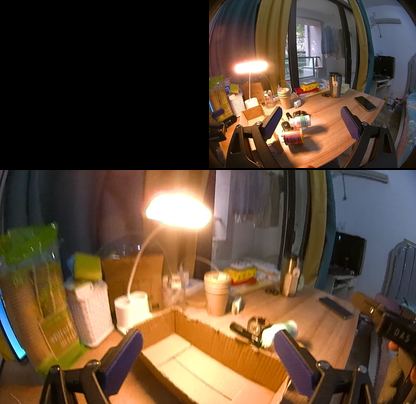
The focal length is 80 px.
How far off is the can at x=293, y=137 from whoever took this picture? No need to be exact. 19 cm
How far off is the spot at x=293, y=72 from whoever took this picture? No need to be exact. 73 cm
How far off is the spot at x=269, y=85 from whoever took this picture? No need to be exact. 55 cm
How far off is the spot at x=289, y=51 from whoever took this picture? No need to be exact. 67 cm
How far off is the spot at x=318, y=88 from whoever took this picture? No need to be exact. 65 cm
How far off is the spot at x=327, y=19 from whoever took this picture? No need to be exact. 100 cm
